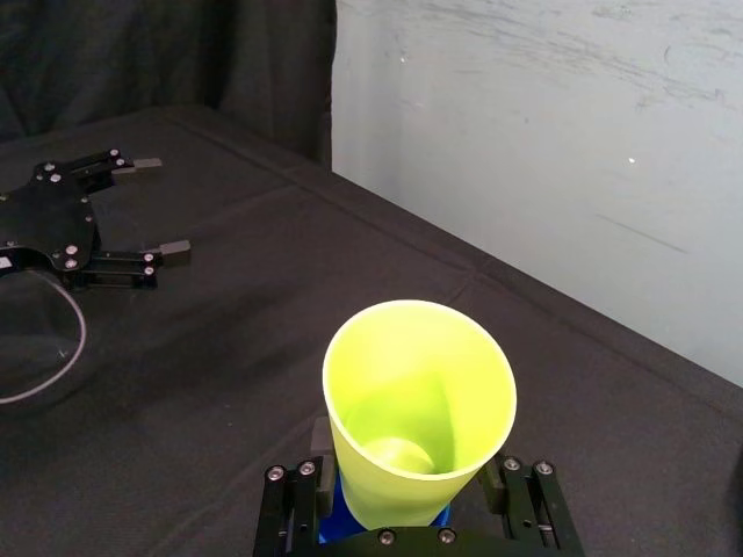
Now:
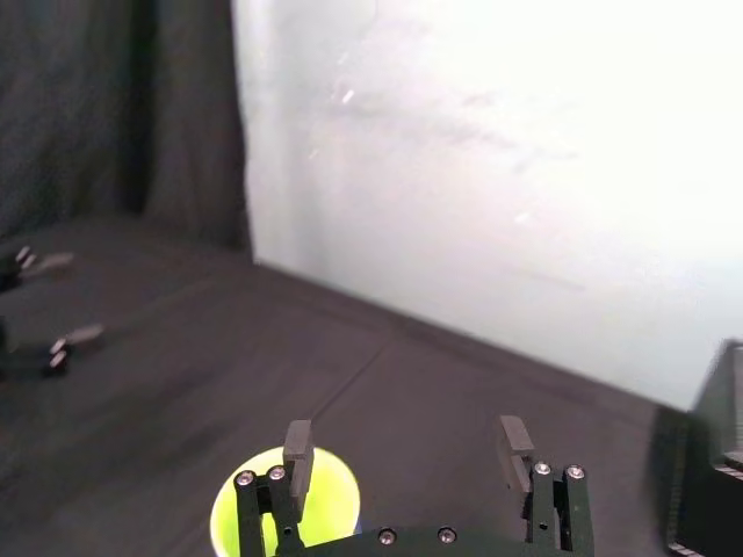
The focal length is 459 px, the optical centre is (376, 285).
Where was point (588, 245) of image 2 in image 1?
[705, 203]
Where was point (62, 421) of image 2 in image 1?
[146, 322]
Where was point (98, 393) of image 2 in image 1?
[178, 298]
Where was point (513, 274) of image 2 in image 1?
[607, 222]
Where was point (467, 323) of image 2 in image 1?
[542, 265]
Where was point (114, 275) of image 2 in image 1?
[193, 173]
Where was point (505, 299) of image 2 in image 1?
[591, 248]
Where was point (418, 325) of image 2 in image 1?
[501, 270]
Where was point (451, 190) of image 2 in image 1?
[555, 118]
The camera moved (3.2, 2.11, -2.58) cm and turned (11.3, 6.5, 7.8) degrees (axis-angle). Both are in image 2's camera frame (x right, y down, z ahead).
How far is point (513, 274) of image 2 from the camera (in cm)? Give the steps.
In image 1: (607, 222)
Lens distortion: small
Corrected for the turn = (607, 222) rotated by (-11.3, -6.5, -7.8) degrees = (539, 288)
Parallax in x = 539 − 513 = 26 px
Pixels from centre = 539 − 376 = 163 px
Depth = (focal length × move right − pixels from centre × move ahead) / parallax = (459 × 3.2 − 163 × (-2.58)) / 26 = (1468.8 − (-420.54)) / 26 = 1889.34 / 26 = 72.7 cm
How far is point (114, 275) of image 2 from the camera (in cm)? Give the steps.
In image 1: (193, 173)
Lens distortion: small
Corrected for the turn = (193, 173) rotated by (-11.3, -6.5, -7.8) degrees = (127, 292)
Parallax in y = 292 − 275 = 17 px
Pixels from centre = 292 − 285 = 7 px
Depth = (focal length × move down − pixels from centre × move ahead) / parallax = (459 × 2.11 − 7 × (-2.58)) / 17 = (968.49 − (-18.06)) / 17 = 986.55 / 17 = 58.0 cm
